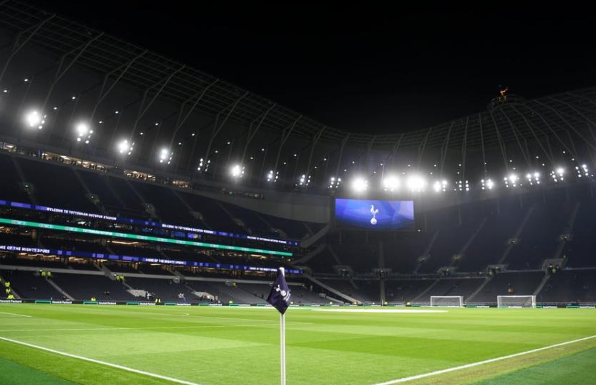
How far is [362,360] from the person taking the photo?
10382 mm

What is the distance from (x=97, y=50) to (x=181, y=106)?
55.7 feet

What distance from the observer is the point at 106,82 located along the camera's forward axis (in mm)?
67834

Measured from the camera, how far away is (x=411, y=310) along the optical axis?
50076 mm

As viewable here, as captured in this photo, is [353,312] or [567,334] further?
[353,312]

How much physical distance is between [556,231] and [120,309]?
74773mm

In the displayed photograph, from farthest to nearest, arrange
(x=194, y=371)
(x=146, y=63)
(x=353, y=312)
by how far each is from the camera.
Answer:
(x=146, y=63) > (x=353, y=312) > (x=194, y=371)

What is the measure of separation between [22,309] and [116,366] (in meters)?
30.2

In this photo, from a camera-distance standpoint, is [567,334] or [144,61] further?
[144,61]

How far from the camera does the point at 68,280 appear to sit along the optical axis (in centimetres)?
5762

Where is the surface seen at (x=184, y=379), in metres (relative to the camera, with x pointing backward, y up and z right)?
(-7.64, -3.28, -1.99)

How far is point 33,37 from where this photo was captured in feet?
189

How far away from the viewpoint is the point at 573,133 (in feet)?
255

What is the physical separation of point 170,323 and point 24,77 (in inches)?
2183

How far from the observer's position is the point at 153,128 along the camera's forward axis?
7559 centimetres

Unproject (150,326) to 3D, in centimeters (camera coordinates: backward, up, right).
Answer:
(-2020, -621, -684)

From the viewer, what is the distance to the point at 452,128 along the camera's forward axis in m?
78.6

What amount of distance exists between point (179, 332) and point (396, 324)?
1168cm

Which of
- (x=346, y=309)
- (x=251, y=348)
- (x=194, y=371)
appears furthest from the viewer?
(x=346, y=309)

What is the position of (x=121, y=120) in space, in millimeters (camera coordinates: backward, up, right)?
(-72081, 11918, -29084)

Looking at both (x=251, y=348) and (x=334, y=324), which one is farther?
(x=334, y=324)

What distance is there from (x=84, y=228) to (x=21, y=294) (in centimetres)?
1455

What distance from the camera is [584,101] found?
65592 mm
